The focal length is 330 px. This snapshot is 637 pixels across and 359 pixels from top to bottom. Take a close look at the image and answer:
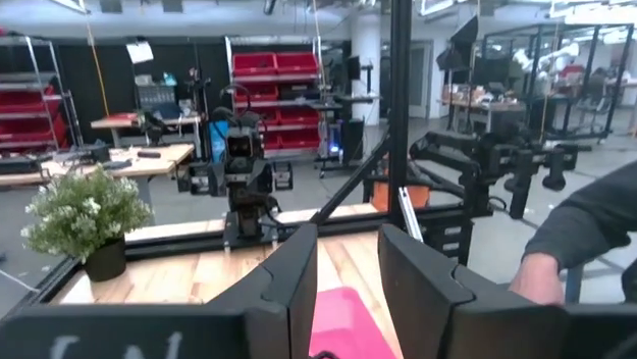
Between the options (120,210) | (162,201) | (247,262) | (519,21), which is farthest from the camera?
(519,21)

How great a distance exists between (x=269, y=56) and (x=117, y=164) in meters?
3.189

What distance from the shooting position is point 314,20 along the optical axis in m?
4.688

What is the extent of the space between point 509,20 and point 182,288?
526.8cm

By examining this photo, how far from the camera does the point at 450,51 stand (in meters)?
4.418

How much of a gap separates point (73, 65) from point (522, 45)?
5876mm

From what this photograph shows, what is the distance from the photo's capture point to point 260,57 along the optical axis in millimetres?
4654

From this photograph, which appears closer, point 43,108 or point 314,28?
point 43,108

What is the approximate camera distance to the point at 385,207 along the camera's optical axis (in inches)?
38.43

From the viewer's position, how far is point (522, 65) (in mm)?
4524

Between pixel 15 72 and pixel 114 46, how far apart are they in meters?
1.140

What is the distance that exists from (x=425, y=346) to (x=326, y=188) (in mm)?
3681

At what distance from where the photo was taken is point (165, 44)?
4.343 m

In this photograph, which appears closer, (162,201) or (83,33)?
(162,201)

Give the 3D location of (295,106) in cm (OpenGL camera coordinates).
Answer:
(-34.2, 105.7, -481.0)

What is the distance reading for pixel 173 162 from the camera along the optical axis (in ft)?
6.557

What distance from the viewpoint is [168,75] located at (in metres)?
4.399

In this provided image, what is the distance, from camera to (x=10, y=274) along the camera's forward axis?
88.05 inches

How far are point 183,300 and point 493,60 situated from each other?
5.097 meters

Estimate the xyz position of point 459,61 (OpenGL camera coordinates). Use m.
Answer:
(1.890, 1.583, -4.427)

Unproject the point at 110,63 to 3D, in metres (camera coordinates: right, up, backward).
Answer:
(-2.656, 1.477, -4.201)

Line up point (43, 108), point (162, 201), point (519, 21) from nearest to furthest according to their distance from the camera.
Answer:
point (162, 201), point (43, 108), point (519, 21)

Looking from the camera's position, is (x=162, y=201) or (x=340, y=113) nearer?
(x=162, y=201)
